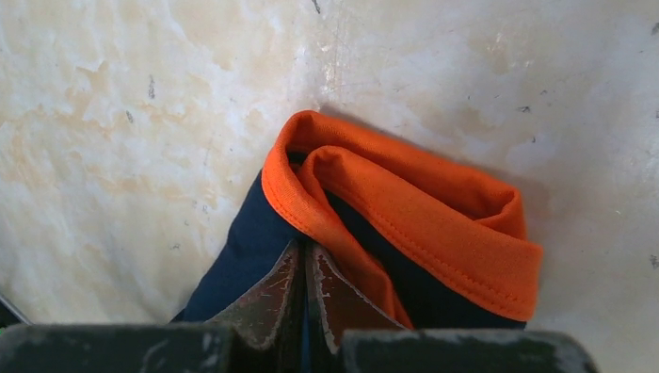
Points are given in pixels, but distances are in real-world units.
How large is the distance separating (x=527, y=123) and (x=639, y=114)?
0.02 meters

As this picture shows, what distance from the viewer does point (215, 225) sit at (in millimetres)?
186

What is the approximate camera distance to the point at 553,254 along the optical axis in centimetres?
11.2

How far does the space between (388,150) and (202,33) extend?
0.08 meters

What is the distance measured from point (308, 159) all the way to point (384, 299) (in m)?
0.05

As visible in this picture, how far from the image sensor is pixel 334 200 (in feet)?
0.42

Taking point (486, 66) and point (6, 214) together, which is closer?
point (486, 66)

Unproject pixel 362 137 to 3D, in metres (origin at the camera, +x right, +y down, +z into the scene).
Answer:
(0.010, -0.015, 0.123)

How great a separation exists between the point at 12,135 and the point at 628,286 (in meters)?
0.34

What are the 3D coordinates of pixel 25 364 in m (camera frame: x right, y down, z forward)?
(-0.024, 0.014, 0.030)

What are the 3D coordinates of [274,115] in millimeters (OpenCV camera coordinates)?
(-20, -25, 145)

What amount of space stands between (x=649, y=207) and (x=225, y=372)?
0.11m

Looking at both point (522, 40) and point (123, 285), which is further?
point (123, 285)

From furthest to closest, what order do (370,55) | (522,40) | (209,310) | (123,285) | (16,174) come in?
(16,174), (123,285), (209,310), (370,55), (522,40)

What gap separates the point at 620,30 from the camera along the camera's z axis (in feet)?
0.29

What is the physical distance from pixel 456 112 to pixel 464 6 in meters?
0.03

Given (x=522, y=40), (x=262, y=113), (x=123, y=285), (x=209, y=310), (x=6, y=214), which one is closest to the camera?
(x=522, y=40)

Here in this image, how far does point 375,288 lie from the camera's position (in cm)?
12.6

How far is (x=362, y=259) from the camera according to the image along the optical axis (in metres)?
0.12

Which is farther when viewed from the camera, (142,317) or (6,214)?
(6,214)

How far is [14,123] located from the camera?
260 mm

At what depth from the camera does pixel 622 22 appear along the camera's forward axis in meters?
0.09

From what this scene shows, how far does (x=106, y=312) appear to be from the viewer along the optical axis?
0.29 m
